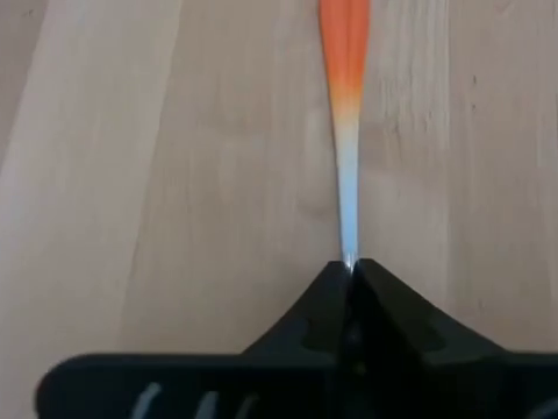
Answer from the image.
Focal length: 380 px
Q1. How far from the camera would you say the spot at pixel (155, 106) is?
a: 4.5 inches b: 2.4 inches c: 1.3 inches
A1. a

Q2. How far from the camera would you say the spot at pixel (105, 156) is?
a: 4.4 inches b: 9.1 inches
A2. a

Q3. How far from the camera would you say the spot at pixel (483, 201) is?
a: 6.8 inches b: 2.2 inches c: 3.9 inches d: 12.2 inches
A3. c

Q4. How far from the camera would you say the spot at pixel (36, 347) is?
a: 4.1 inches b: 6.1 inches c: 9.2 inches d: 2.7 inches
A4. a

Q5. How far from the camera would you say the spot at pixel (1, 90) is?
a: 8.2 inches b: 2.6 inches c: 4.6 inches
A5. c

